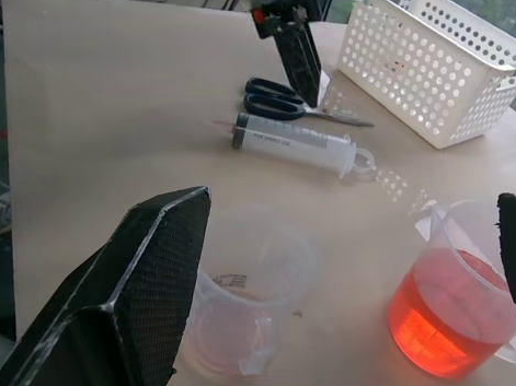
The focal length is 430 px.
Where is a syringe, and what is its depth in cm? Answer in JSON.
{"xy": [262, 136], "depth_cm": 41.4}
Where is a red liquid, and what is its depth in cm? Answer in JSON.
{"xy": [449, 322], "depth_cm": 27.8}
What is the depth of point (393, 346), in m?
0.31
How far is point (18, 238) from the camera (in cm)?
29.6
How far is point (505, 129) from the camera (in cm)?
64.4
